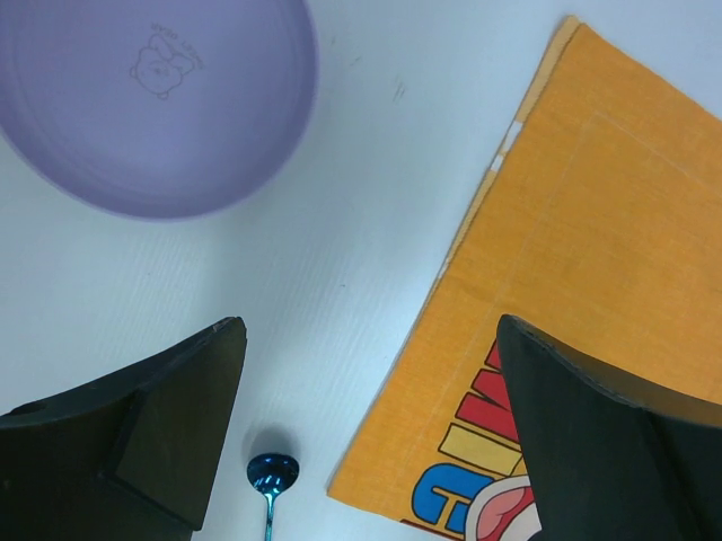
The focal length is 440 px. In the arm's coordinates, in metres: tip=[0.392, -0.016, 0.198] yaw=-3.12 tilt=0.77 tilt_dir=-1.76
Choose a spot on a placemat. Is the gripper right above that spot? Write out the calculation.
Placemat: pixel (590, 233)
Where the gripper would land: (325, 268)
Error right in the image ≈ 0.212 m
Error up in the image ≈ 0.022 m
Image right, in the arm's axes = (cos(yaw), sin(yaw)) = (cos(-3.12), sin(-3.12)) = (-1.000, -0.022)
Image up, in the arm's axes = (-sin(yaw), cos(yaw)) = (0.022, -1.000)
Move = error right × image right + error up × image up = 0.212 × (-1.000, -0.022) + 0.022 × (0.022, -1.000) = (-0.212, -0.027) m
Target = tip + move = (0.392, -0.016) + (-0.212, -0.027) = (0.180, -0.043) m
Length of the move = √((-0.212)² + (-0.027)²) = 0.214 m
Lined up (within 0.02 m)? 0.214 ≥ 0.02, so no
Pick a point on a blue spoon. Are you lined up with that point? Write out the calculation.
Blue spoon: pixel (272, 472)
Where the gripper would land: (325, 268)
Error right in the image ≈ -0.044 m
Error up in the image ≈ -0.151 m
Image right, in the arm's axes = (cos(yaw), sin(yaw)) = (cos(-3.12), sin(-3.12)) = (-1.000, -0.022)
Image up, in the arm's axes = (-sin(yaw), cos(yaw)) = (0.022, -1.000)
Move = error right × image right + error up × image up = -0.044 × (-1.000, -0.022) + (-0.151) × (0.022, -1.000) = (0.041, 0.152) m
Target = tip + move = (0.392, -0.016) + (0.041, 0.152) = (0.433, 0.136) m
Length of the move = √(0.041² + 0.152²) = 0.157 m
Lined up (within 0.02 m)? 0.157 ≥ 0.02, so no
